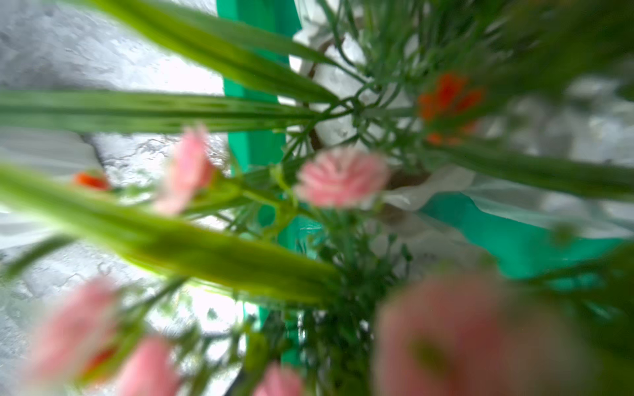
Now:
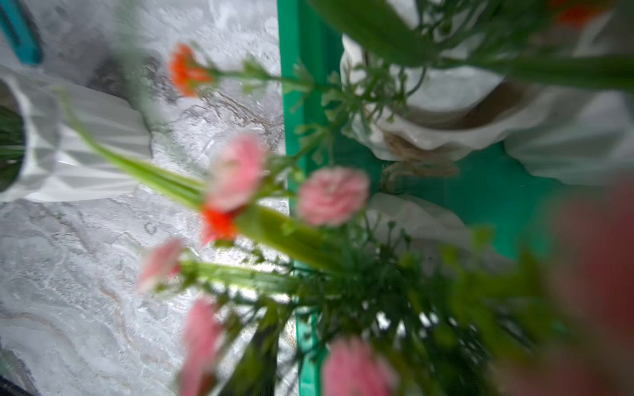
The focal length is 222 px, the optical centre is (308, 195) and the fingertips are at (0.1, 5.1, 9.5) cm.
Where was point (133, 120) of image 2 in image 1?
[83, 155]
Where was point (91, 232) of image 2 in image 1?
[38, 274]
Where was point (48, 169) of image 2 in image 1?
out of view
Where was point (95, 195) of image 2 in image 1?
[36, 239]
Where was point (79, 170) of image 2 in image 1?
[11, 217]
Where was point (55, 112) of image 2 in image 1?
out of view
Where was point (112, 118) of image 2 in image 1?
[58, 158]
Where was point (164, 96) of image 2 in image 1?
[118, 129]
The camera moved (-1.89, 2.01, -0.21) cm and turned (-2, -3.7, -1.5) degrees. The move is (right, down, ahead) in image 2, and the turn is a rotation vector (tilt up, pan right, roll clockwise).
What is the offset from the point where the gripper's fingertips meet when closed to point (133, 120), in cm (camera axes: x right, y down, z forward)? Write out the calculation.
Same point in image 1: (83, 155)
Lens distortion: small, but non-square pixels can throw off triangulation
Depth by eye ≈ 19.8 cm
Right of the camera ≈ -15.6 cm
Down from the camera ≈ -6.2 cm
From the fingertips = (right, down, depth) - fingertips = (-15.6, -6.2, 19.8) - (0.1, 5.1, 9.5) = (-15.7, -11.3, 10.3) cm
If I closed now, would that point be between the fingertips? no
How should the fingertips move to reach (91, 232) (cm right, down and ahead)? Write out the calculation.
Same point in image 1: (38, 274)
Lens distortion: small, but non-square pixels can throw off triangulation
Depth by eye ≈ 23.4 cm
Right of the camera ≈ -22.9 cm
Down from the camera ≈ 3.7 cm
From the fingertips = (right, down, depth) - fingertips = (-22.9, 3.7, 23.4) - (0.1, 5.1, 9.5) = (-23.0, -1.4, 13.9) cm
If I closed now, would that point be between the fingertips? no
